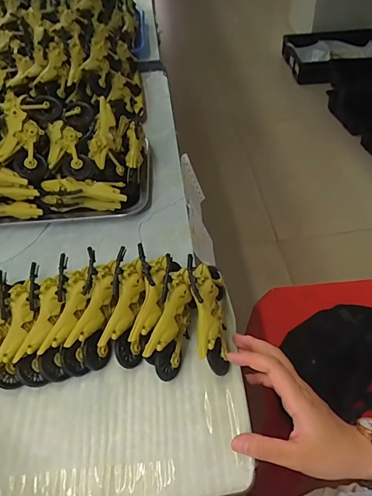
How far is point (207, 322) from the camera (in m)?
0.377
